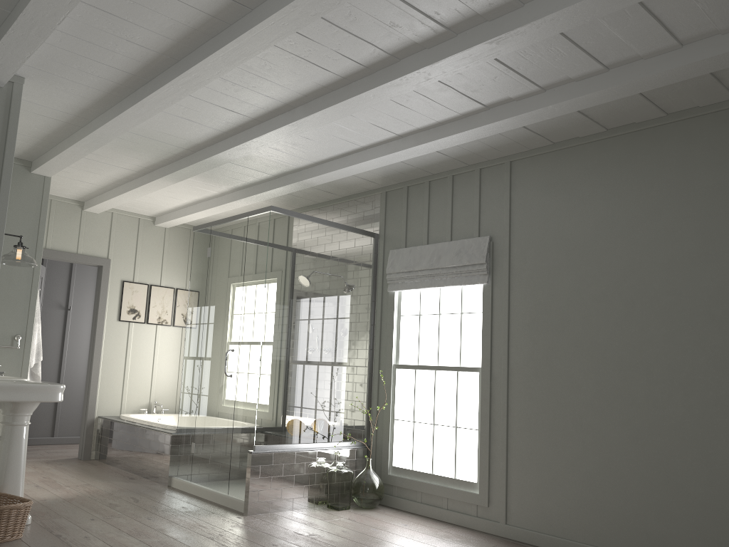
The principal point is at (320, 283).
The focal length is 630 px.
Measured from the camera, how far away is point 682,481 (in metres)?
3.62

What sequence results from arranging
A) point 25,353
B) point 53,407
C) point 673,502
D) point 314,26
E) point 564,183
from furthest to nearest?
point 53,407 > point 25,353 > point 564,183 > point 673,502 > point 314,26

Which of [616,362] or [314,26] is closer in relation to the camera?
[314,26]

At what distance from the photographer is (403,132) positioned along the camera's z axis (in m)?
4.45

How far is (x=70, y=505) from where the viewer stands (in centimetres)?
464

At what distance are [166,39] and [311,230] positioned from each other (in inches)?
87.7

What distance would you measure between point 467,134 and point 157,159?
264 centimetres

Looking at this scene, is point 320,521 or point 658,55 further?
point 320,521

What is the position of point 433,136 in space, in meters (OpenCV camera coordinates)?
(0.78, -1.01, 4.33)

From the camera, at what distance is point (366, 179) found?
559 centimetres

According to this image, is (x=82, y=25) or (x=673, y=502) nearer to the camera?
(x=82, y=25)

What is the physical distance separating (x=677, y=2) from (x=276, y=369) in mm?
3463

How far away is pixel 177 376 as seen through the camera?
297 inches

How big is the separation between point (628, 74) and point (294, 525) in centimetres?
352

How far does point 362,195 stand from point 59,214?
3292 millimetres

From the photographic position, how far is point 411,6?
2.94 meters

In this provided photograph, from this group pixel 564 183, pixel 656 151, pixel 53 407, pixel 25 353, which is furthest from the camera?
pixel 53 407

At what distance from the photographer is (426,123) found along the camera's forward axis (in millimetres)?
4271

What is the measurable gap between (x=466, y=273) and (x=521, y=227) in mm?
544

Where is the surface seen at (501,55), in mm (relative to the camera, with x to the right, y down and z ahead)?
(904, -1136, 3135)

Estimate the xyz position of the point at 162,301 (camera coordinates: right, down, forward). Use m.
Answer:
(-1.87, 0.22, 7.46)

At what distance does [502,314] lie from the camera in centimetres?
466

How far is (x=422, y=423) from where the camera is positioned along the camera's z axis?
510cm
